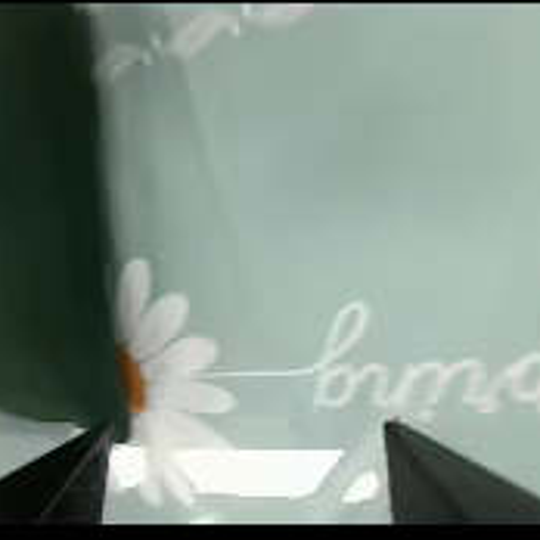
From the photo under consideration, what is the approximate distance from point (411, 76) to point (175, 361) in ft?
0.467

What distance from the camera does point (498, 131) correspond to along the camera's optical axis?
192 mm

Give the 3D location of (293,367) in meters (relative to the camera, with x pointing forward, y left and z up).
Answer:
(0.251, -0.008, -0.035)

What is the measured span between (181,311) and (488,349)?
0.113 m

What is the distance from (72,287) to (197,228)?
0.064 metres

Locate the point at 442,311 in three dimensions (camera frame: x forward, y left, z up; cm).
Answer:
(21.5, -5.2, -1.3)

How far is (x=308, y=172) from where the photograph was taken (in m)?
0.222

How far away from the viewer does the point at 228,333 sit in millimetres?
260

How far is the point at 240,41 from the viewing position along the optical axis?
0.219 meters

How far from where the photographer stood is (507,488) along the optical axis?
148 millimetres

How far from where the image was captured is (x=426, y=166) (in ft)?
0.670

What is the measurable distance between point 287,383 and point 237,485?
0.061m

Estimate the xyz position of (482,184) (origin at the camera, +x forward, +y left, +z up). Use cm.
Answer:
(19.8, -5.8, 2.3)

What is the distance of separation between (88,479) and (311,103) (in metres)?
0.124

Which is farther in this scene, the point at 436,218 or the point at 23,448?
the point at 23,448

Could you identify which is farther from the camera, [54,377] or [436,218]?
[54,377]

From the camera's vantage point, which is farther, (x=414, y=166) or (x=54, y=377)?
(x=54, y=377)

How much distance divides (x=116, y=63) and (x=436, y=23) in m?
0.108

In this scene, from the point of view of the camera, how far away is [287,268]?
238mm

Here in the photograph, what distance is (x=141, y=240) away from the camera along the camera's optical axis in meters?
0.264

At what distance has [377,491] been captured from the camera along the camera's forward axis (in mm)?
254
